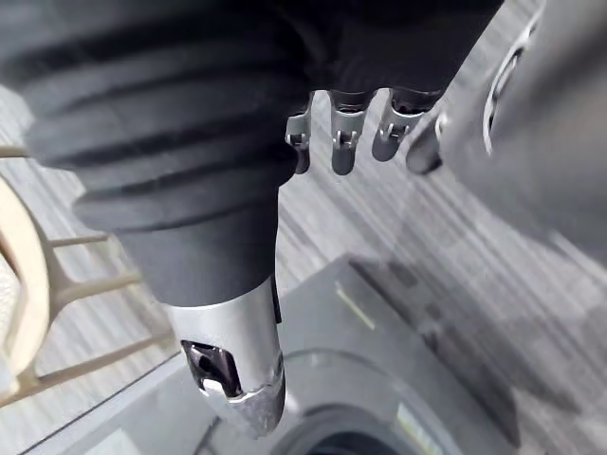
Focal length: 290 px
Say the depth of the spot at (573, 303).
That's 51.6 cm.

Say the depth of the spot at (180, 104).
That's 4.5 cm.

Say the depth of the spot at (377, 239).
That's 63.9 cm.

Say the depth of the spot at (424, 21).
That's 7.0 cm.

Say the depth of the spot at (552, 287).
That's 52.5 cm.

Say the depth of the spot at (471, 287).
That's 58.2 cm.

